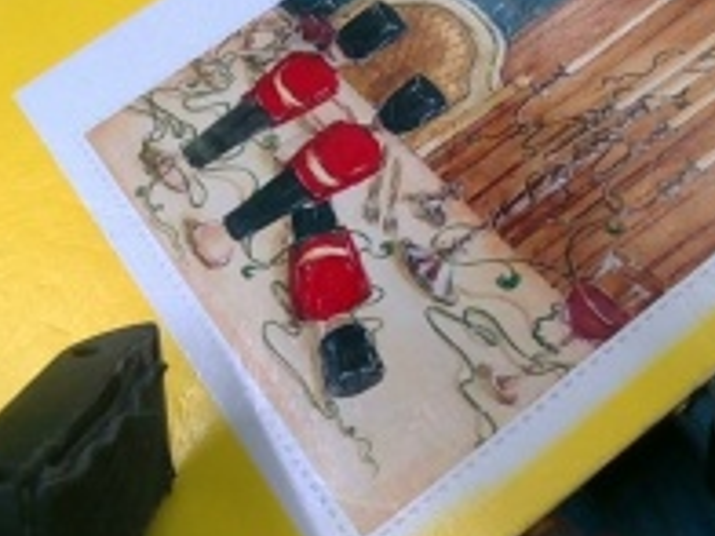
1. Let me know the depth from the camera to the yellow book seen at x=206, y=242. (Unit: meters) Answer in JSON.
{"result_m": 0.12}
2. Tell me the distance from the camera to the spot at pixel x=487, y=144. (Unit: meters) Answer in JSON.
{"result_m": 0.12}
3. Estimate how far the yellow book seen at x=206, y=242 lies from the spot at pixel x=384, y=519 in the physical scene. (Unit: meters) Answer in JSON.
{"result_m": 0.05}
